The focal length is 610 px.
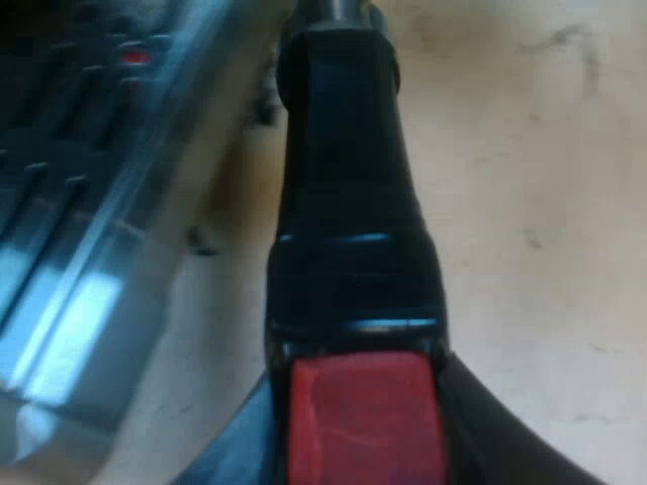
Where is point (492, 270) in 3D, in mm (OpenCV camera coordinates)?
(77, 6, 293)

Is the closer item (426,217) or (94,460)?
(94,460)

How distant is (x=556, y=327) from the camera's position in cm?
28.4

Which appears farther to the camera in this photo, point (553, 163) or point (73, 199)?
point (553, 163)

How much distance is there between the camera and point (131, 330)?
234 millimetres

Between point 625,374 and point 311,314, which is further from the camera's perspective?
point 625,374

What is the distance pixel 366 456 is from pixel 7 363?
161 mm

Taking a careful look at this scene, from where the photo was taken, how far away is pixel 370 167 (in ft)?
0.357

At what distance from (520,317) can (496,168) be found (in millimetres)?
81

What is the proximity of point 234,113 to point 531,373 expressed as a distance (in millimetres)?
178

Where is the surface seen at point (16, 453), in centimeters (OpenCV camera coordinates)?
(-10.1, 6.3, 19.8)

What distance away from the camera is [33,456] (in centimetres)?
20.2

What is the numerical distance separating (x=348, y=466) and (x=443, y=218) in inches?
9.09

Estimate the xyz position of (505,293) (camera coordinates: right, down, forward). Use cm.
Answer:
(8.2, 1.7, 28.9)

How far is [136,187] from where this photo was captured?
0.233 metres

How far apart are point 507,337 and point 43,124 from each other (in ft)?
0.704

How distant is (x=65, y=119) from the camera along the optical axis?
0.791ft

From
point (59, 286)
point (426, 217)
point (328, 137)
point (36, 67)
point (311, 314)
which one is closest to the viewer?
point (311, 314)

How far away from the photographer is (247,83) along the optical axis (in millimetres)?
290

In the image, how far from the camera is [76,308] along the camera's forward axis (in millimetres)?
211

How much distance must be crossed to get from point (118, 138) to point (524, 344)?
7.65 inches

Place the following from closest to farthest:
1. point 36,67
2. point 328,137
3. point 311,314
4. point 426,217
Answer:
1. point 311,314
2. point 328,137
3. point 36,67
4. point 426,217

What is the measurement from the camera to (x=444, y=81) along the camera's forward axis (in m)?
0.337
